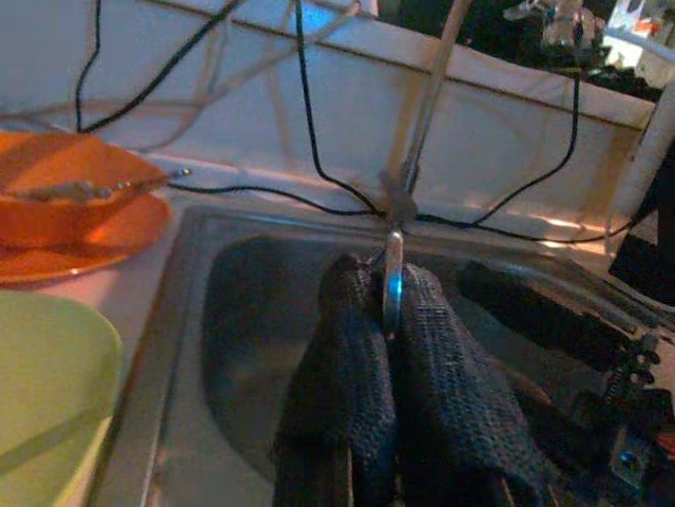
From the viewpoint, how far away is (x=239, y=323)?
1.524 feet

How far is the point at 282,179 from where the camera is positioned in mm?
550

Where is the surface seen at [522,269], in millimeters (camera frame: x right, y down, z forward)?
(245, 22, 561)

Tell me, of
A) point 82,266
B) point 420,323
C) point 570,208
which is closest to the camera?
point 420,323

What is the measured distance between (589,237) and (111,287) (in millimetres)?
715

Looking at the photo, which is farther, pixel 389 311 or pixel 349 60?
pixel 349 60

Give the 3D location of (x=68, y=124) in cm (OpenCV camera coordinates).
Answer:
(-29.7, -14.1, 45.8)

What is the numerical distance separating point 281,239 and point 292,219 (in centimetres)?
4.6

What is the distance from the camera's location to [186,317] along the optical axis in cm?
28.9

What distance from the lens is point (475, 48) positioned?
0.511 meters

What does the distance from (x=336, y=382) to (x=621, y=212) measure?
652 millimetres

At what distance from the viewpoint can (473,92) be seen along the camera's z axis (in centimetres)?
55.7

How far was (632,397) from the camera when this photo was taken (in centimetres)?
16.4

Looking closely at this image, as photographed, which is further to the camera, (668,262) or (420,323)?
(668,262)

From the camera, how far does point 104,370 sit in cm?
20.1

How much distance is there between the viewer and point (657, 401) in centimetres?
15.8

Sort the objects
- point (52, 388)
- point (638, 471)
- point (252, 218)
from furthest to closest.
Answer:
point (252, 218), point (52, 388), point (638, 471)

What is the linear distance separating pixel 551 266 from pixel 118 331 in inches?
21.39

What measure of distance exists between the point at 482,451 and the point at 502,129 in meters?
0.612

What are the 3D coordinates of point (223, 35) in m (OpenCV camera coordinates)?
(-0.126, -0.237, 0.456)

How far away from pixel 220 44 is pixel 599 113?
524 mm

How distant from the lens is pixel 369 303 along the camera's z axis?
0.251 ft

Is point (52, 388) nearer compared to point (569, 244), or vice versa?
point (52, 388)
